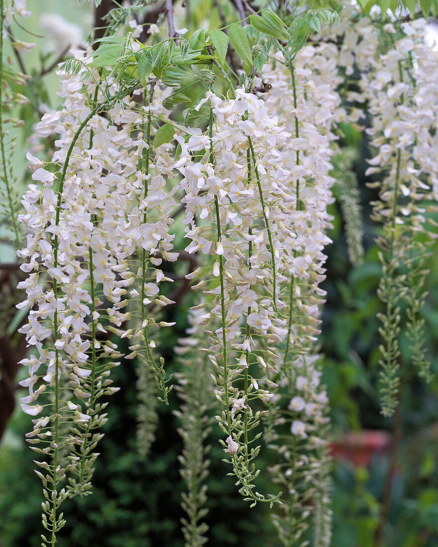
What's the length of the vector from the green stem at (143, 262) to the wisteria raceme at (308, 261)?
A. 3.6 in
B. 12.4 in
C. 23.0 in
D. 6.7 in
D. 6.7 in

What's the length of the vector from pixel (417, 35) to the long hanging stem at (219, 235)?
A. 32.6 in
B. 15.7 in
B. 15.7 in

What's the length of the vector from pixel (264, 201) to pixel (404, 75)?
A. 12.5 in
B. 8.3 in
A. 12.5 in

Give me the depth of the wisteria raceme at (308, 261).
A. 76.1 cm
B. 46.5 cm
A. 76.1 cm

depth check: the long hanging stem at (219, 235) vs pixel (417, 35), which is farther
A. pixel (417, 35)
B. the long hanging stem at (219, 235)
A. pixel (417, 35)

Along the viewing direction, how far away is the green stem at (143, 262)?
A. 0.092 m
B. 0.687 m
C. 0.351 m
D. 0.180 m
B. 0.687 m

